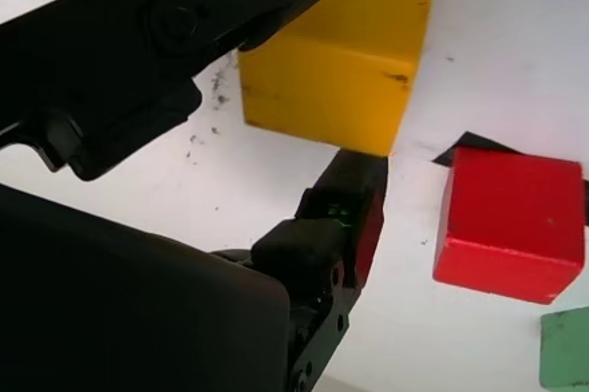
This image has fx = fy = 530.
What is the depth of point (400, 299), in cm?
38.8
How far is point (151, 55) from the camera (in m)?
0.09
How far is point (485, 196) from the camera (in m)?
0.21
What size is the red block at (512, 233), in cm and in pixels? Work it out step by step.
Physical size ≈ 6.0 cm
Edges: (502, 294), (527, 156)
Size in pixels = √((527 - 502)² + (294 - 156)²) = 140 px
